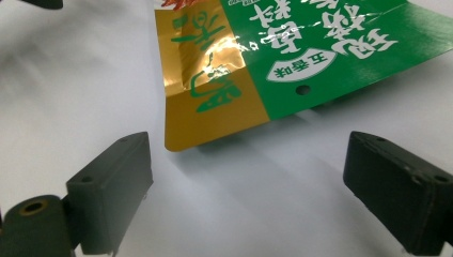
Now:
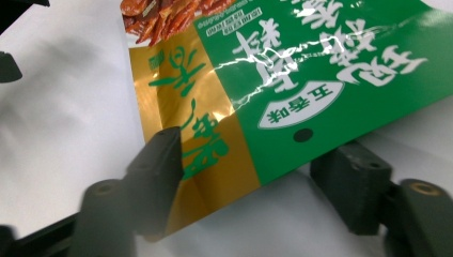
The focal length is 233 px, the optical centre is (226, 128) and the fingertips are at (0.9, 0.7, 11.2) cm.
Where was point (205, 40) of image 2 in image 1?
[227, 8]
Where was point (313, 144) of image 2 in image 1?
[311, 97]
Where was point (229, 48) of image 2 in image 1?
[246, 16]
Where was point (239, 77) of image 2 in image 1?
[253, 39]
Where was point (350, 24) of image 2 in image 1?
[348, 8]
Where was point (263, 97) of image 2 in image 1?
[271, 56]
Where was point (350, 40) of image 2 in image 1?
[346, 20]
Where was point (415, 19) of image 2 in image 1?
[396, 11]
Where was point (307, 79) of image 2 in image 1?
[308, 46]
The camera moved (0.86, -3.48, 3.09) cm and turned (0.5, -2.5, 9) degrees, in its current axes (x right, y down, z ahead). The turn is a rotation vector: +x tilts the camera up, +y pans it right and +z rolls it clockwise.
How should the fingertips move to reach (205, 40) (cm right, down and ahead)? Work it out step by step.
Same point in image 1: (227, 8)
Lens distortion: small
Corrected for the turn = (227, 8) rotated by (-0.5, 2.5, -9) degrees = (219, 11)
Disparity in y = 11 − 40 = -29 px
Pixels from centre = 11 − 128 = -117 px
Depth = (focal length × move down − pixels from centre × move ahead) / disparity = (233 × (-3.48) − (-117) × 3.09) / (-29) = (-810.84 − (-361.53)) / (-29) = -449.31 / (-29) = 15.5 cm
Right of the camera = (x − centre x) × depth / focal length = (205 − 226) × 15.5 / 233 = -1.4 cm
Down from the camera = (y − centre y) × depth / focal length = (40 − 128) × 15.5 / 233 = -5.9 cm
Offset = (right, down, depth) − fingertips = (-1.4, -5.9, 15.5) − (0.9, 0.7, 11.2) = (-2.3, -6.6, 4.3) cm
Between the fingers? no
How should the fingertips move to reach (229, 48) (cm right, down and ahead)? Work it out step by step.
Same point in image 1: (246, 16)
Lens distortion: small
Corrected for the turn = (246, 16) rotated by (-0.5, 2.5, -9) degrees = (239, 16)
Disparity in y = 16 − 48 = -32 px
Pixels from centre = 16 − 128 = -112 px
Depth = (focal length × move down − pixels from centre × move ahead) / disparity = (233 × (-3.48) − (-112) × 3.09) / (-32) = (-810.84 − (-346.08)) / (-32) = -464.76 / (-32) = 14.5 cm
Right of the camera = (x − centre x) × depth / focal length = (229 − 226) × 14.5 / 233 = 0.2 cm
Down from the camera = (y − centre y) × depth / focal length = (48 − 128) × 14.5 / 233 = -5.0 cm
Offset = (right, down, depth) − fingertips = (0.2, -5.0, 14.5) − (0.9, 0.7, 11.2) = (-0.7, -5.7, 3.3) cm
Between the fingers? no
